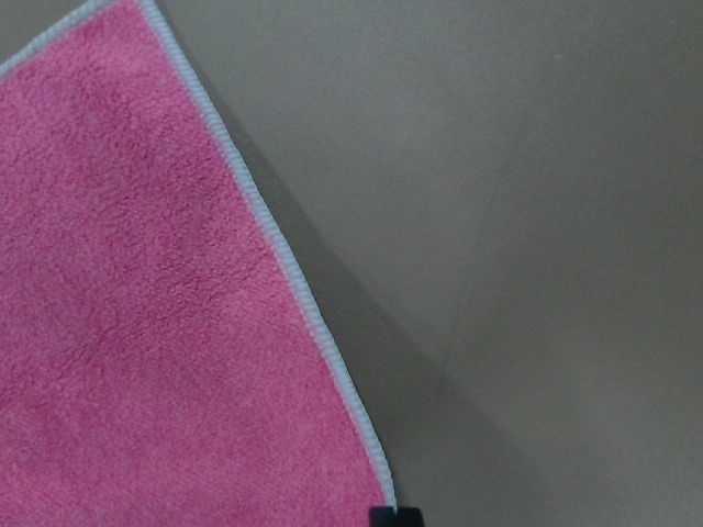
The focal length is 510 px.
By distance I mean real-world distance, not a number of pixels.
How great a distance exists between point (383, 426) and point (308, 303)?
0.055m

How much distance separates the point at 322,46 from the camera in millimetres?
193

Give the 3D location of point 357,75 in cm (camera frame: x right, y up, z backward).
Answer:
(0.2, 7.0, -19.1)

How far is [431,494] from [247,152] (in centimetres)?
14.9

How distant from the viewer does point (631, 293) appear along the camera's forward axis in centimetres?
17.9

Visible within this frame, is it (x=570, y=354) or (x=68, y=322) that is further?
(x=68, y=322)

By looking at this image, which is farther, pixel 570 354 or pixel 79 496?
pixel 79 496

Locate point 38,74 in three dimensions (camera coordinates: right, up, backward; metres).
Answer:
(-0.127, 0.076, -0.206)

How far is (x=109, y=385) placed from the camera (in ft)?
0.660

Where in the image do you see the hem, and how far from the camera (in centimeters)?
[276,253], 19.2 centimeters

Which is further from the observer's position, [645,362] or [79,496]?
[79,496]

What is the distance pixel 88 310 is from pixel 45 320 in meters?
0.020

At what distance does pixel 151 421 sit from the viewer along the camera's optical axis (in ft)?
0.649

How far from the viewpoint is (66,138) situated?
20.3 cm

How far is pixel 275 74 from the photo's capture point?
7.71 inches

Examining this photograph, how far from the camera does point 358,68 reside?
7.53 inches

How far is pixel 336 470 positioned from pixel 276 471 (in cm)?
2.3

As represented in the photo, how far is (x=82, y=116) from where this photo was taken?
202 millimetres
